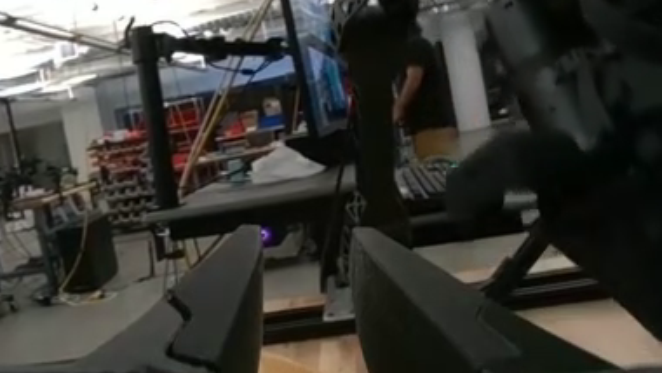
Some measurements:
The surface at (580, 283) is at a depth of 0.76 meters.
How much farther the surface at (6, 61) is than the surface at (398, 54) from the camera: 4.23 meters.
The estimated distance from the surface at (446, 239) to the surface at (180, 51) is 0.70 meters.
